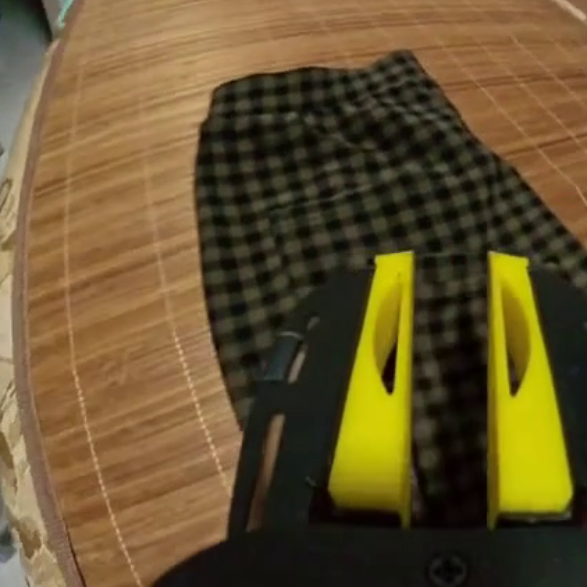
Relative to the camera, the spot at (234, 377) sits at a depth of 227 millimetres.
From the spot at (429, 203) to the spot at (198, 105) it is 250 millimetres.
The distance from the camera to the spot at (198, 105) exceeds that to the spot at (429, 203) by 112 millimetres.
The camera is separated from the spot at (202, 383) by 242 millimetres.
Looking through the camera, the spot at (509, 7) is about 469 millimetres away.
The spot at (545, 3) lies at roughly 489 millimetres from the camera.
